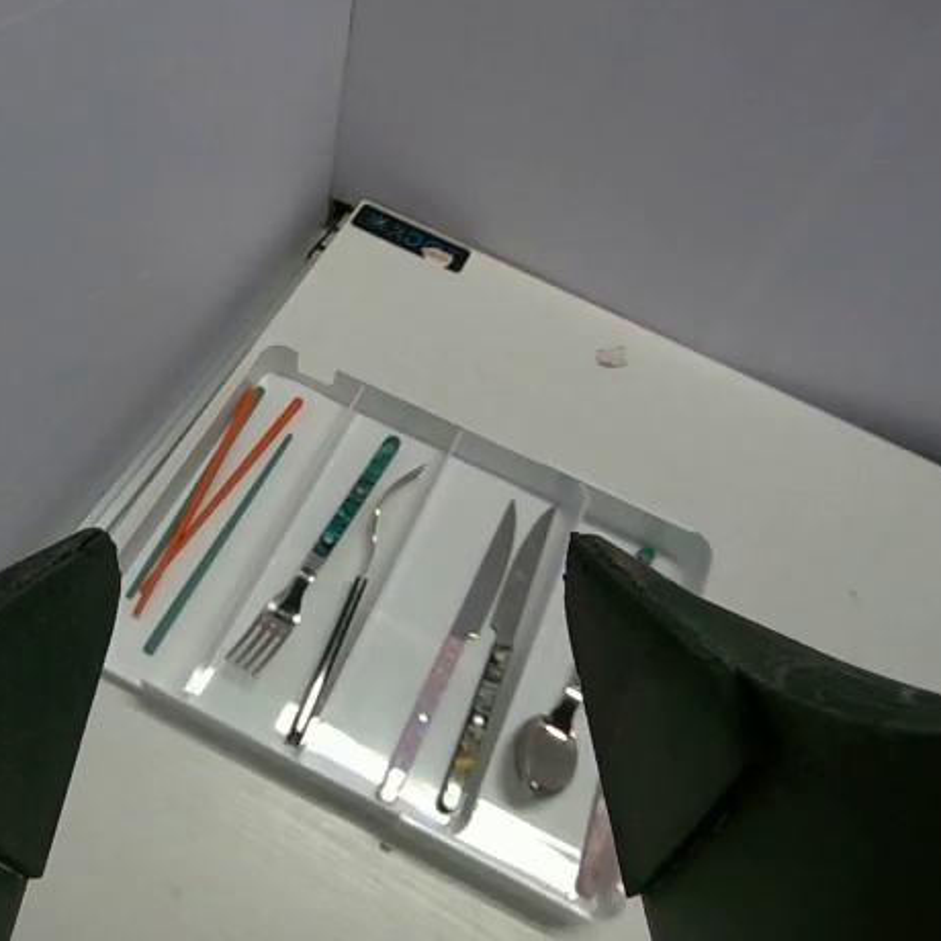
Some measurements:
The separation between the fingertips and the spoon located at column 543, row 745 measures 40 cm.
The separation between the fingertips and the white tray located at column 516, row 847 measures 41 cm.
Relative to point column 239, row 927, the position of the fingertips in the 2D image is higher.
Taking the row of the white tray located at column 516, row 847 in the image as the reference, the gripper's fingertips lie above it.
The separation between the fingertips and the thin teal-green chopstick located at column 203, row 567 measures 41 cm.
